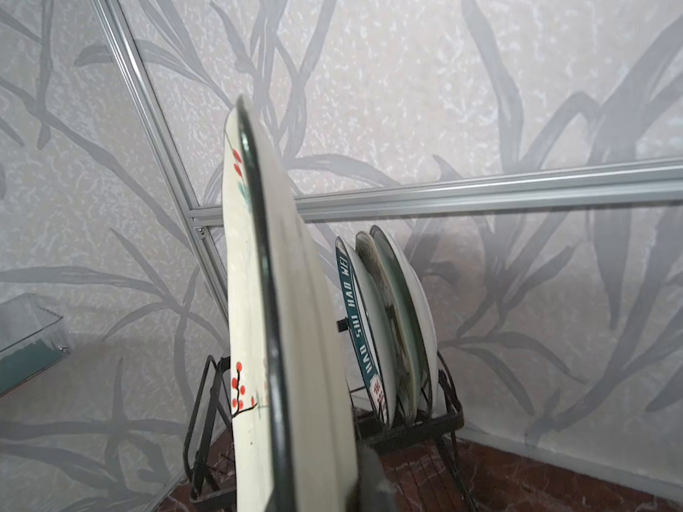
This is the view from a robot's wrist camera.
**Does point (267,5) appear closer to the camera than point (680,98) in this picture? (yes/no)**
no

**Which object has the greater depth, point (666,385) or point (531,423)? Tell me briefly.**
Point (531,423).

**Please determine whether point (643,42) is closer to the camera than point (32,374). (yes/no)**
yes

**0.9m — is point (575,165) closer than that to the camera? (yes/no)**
yes

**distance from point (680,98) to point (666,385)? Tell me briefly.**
My estimate is 0.310m.

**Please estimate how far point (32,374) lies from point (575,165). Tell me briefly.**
Roughly 0.693m.

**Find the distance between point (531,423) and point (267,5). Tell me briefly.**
About 0.683m.

